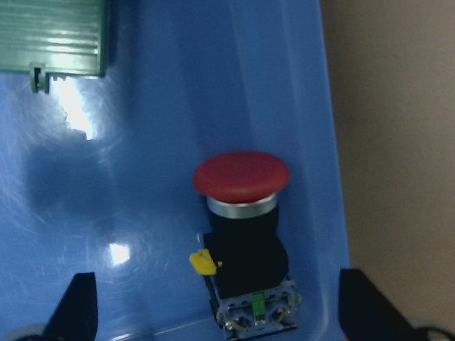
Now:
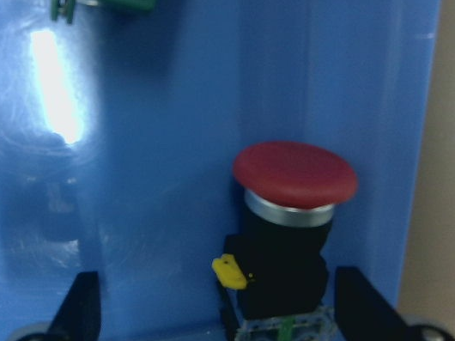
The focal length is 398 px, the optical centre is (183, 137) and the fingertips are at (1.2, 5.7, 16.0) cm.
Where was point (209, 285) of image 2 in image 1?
[198, 279]
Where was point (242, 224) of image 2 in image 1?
[214, 224]
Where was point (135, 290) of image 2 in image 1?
[139, 291]
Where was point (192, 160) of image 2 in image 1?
[165, 178]
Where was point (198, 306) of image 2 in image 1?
[193, 298]
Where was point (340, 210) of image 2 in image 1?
[281, 197]
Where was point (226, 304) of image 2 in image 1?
[211, 292]
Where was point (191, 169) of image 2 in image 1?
[165, 186]
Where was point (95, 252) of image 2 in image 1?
[103, 263]
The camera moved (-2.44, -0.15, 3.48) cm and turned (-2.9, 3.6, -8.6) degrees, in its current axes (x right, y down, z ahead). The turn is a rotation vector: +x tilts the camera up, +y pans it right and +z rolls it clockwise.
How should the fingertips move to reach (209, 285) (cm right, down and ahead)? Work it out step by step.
Same point in image 1: (198, 279)
Lens distortion: small
Without the rotation = (198, 279) rotated by (2.9, -3.6, 8.6) degrees = (153, 256)
Parallax in x = 153 - 209 = -56 px
Pixels from centre = 153 - 183 = -30 px
Depth = (focal length × move right - pixels from centre × move ahead) / parallax = (398 × (-2.44) - (-30) × 3.48) / (-56) = (-971.12 - (-104.4)) / (-56) = -866.72 / (-56) = 15.5 cm
Right of the camera = (x - centre x) × depth / focal length = (209 - 183) × 15.5 / 398 = 1.0 cm
Down from the camera = (y - centre y) × depth / focal length = (285 - 137) × 15.5 / 398 = 5.8 cm
Offset = (right, down, depth) - fingertips = (1.0, 5.8, 15.5) - (1.2, 5.7, 16.0) = (-0.2, 0.1, -0.5) cm
Between the fingers? yes
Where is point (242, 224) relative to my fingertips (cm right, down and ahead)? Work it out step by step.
Same point in image 1: (214, 224)
Lens distortion: small
Without the rotation = (214, 224) rotated by (2.9, -3.6, 8.6) degrees = (177, 205)
Parallax in x = 177 - 242 = -65 px
Pixels from centre = 177 - 183 = -6 px
Depth = (focal length × move right - pixels from centre × move ahead) / parallax = (398 × (-2.44) - (-6) × 3.48) / (-65) = (-971.12 - (-20.88)) / (-65) = -950.24 / (-65) = 14.6 cm
Right of the camera = (x - centre x) × depth / focal length = (242 - 183) × 14.6 / 398 = 2.2 cm
Down from the camera = (y - centre y) × depth / focal length = (224 - 137) × 14.6 / 398 = 3.2 cm
Offset = (right, down, depth) - fingertips = (2.2, 3.2, 14.6) - (1.2, 5.7, 16.0) = (1.0, -2.5, -1.4) cm
Between the fingers? no
